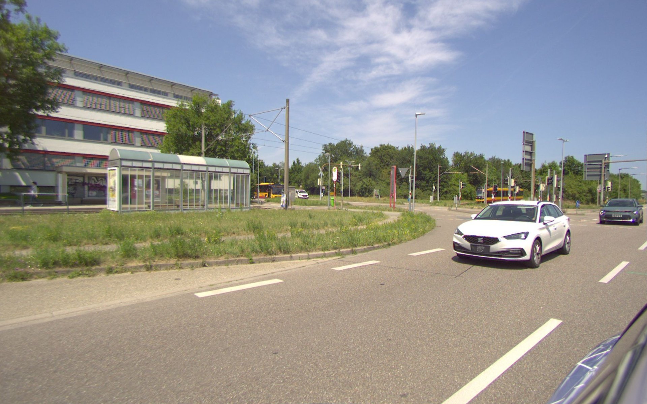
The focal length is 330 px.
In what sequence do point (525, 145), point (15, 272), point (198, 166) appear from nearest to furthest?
1. point (15, 272)
2. point (198, 166)
3. point (525, 145)

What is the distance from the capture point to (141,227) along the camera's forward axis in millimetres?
10199

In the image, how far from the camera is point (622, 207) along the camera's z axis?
19.8 m

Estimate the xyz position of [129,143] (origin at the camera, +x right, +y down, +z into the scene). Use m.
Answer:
(-20.97, -5.87, 37.05)

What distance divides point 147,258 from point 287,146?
16723 millimetres

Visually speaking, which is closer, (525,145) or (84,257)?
(84,257)

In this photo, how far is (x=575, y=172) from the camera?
7180 cm

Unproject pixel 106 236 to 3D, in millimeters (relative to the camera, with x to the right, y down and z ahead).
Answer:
(-5612, 966, 8820)

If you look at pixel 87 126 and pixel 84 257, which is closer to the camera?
pixel 84 257

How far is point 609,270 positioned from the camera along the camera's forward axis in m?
6.88

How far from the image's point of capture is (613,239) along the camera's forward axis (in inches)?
474

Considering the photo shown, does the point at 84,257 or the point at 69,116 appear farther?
the point at 69,116

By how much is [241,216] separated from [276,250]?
26.3 feet

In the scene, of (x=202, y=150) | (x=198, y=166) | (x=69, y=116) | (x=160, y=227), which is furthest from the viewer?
(x=69, y=116)

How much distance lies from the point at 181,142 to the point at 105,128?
10704 mm

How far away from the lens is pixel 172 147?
29.6 m

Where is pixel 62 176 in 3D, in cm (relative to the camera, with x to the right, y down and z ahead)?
(-1780, -141, 2315)

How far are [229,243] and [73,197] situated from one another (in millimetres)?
23439

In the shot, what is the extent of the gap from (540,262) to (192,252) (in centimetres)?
755

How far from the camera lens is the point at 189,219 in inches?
530

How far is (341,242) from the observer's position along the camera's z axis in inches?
368

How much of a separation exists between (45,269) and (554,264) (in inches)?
405

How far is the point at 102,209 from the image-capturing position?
14034 mm
